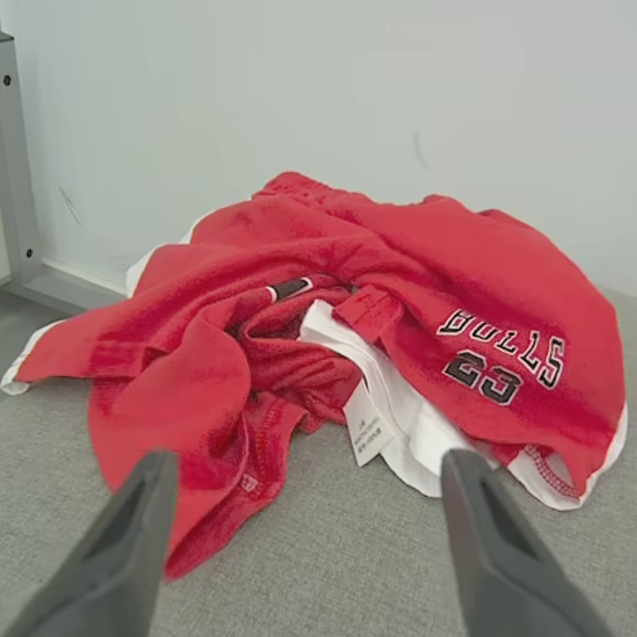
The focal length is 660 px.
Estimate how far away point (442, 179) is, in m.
0.663
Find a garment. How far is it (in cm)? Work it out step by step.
Pixel: (444, 281)
Endpoints: (91, 399), (610, 307)
Size in the image = sqrt((610 - 91)^2 + (399 - 307)^2) = 527 px
Actual size: about 23.9 cm
Depth = focal length * actual size / size in the image = 660 * 23.9 / 527 = 29.9 cm
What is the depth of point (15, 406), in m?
0.320
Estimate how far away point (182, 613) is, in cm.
24.2
